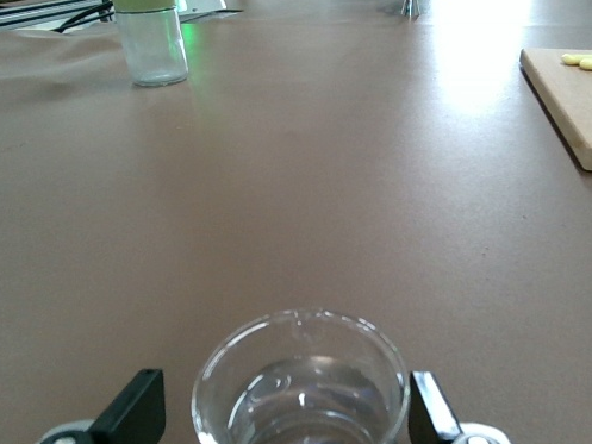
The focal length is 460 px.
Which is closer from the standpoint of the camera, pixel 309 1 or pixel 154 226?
pixel 154 226

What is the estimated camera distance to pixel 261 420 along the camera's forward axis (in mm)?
148

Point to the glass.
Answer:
(301,417)

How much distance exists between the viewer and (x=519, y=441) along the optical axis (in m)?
0.148

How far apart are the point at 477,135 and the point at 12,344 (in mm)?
344

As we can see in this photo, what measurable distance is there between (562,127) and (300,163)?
213 millimetres

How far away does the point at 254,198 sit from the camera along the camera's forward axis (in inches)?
12.03

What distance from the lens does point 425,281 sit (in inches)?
8.69

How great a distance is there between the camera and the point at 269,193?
0.309 metres

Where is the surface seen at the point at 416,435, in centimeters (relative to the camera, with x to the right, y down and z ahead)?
(3.6, 6.4, 13.8)

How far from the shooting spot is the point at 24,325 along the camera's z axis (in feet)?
0.705

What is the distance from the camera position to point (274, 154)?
0.364 metres

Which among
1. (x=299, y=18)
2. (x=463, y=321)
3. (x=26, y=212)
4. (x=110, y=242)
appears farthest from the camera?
(x=299, y=18)

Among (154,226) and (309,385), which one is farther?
(154,226)

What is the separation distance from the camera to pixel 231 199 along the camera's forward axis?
30.6cm

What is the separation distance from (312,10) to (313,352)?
1070 mm

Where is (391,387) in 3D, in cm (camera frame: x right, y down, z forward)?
(3.1, 5.3, 14.8)

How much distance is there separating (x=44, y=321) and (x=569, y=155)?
352mm
